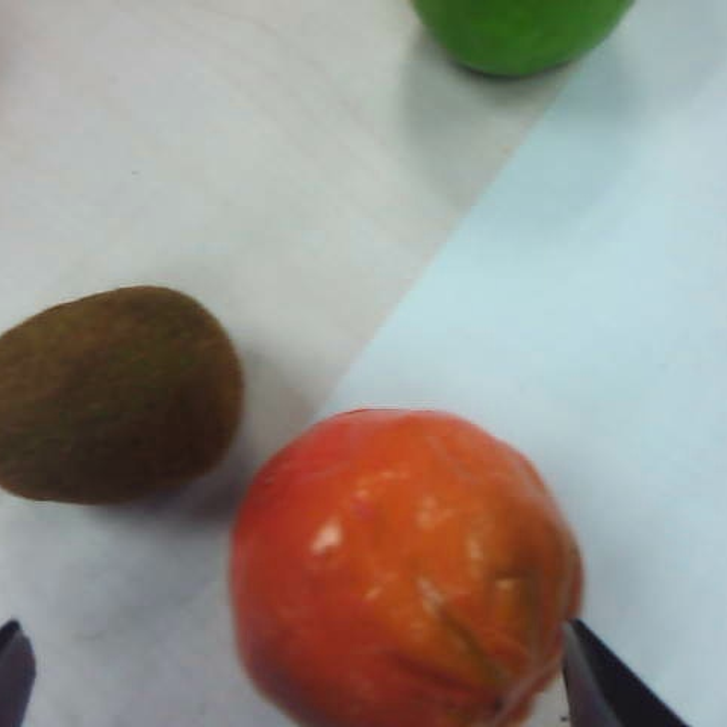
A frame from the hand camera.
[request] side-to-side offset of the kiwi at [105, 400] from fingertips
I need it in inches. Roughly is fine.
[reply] Left by 2 inches
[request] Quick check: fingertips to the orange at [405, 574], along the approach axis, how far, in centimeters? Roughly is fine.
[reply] 2 centimeters
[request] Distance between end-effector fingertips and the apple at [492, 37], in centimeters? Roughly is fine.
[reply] 18 centimeters
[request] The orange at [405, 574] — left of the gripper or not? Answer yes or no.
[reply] No
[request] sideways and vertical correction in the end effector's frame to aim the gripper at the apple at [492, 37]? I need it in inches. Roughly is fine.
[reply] Right by 2 inches; up by 2 inches
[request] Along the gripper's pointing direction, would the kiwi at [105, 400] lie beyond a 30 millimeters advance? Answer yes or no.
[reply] Yes
